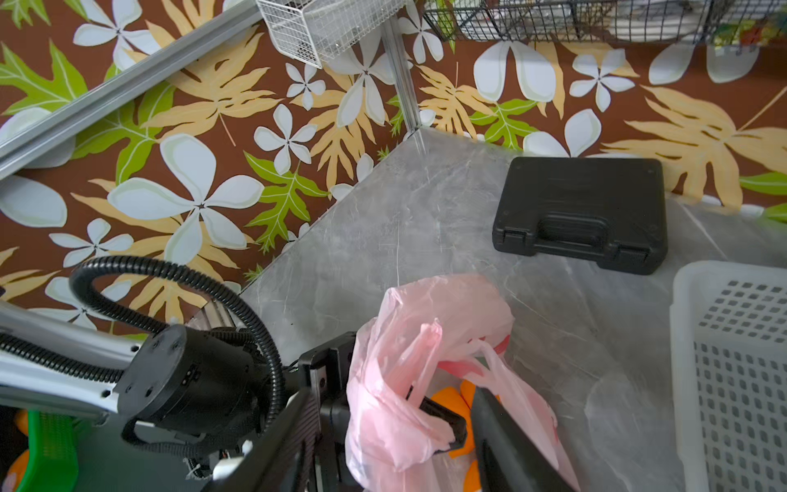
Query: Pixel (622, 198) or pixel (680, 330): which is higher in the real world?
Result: pixel (680, 330)
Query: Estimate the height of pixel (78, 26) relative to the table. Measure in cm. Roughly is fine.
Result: 47
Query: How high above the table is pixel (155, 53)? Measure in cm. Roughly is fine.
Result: 42
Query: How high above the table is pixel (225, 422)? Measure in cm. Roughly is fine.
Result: 28
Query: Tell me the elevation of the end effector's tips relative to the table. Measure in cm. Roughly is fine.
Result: 35
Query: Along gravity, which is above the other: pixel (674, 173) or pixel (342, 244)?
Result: pixel (674, 173)
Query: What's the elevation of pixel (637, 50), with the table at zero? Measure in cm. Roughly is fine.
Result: 20
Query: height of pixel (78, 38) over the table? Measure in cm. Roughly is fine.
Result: 47
